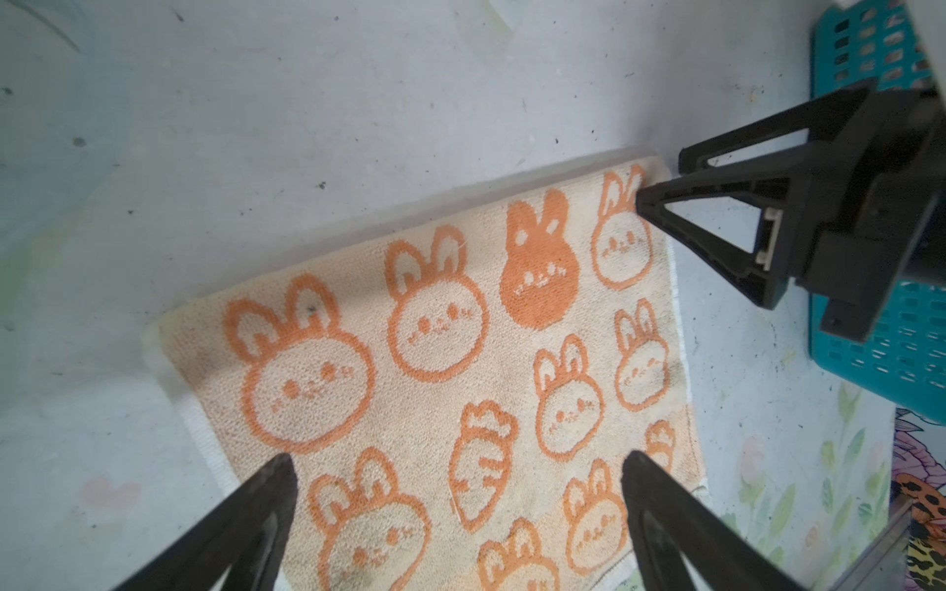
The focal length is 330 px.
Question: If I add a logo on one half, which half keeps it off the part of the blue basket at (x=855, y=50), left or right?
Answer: left

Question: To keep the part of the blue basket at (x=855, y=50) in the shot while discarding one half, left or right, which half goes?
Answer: left

